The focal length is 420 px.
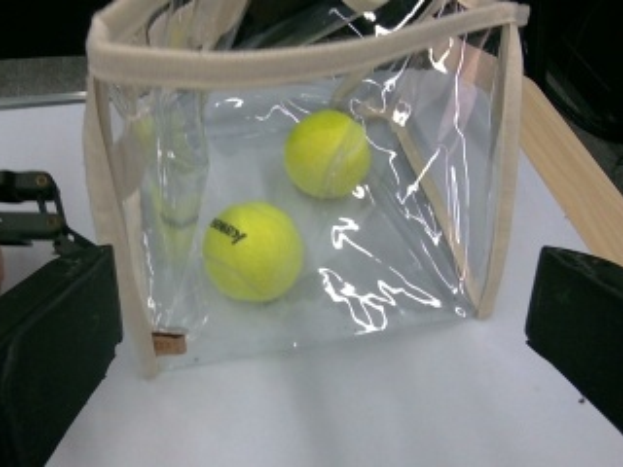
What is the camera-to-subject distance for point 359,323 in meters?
0.307

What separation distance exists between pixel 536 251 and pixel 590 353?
0.317m

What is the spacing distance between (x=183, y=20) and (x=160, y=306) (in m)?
0.184

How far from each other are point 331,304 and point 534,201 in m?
0.218

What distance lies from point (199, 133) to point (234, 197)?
6.9 cm

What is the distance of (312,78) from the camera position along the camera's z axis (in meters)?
0.132

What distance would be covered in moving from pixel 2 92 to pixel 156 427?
4.386ft

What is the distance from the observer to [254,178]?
0.358 meters

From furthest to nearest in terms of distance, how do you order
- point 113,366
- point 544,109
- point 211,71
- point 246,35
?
point 544,109 → point 246,35 → point 113,366 → point 211,71

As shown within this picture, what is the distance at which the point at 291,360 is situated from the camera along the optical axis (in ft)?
0.938

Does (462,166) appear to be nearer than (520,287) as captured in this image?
No

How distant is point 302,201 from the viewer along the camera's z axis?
1.158ft

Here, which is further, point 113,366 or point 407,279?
point 407,279

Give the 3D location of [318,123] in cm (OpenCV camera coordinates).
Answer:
(0.5, -8.6, 33.1)

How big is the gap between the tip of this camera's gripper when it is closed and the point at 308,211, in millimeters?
237

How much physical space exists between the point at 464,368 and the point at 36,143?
37.7 centimetres

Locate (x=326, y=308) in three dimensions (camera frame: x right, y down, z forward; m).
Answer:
(0.010, 0.054, 0.309)

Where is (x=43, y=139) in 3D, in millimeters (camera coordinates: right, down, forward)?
(-223, -79, 339)

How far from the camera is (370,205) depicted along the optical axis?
36.1 centimetres

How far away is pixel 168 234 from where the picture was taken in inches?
12.44

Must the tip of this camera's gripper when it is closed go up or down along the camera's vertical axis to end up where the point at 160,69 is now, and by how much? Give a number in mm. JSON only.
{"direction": "up", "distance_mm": 50}

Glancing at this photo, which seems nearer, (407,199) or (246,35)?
(246,35)

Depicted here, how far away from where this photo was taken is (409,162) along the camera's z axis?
1.263 ft

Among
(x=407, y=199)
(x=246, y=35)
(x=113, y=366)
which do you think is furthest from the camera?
(x=407, y=199)

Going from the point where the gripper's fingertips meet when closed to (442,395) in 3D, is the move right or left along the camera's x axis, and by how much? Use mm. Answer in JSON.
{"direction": "right", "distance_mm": 86}

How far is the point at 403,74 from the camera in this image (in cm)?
41.6

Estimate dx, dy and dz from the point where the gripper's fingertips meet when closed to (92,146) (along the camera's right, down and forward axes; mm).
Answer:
(-71, -34, 16)
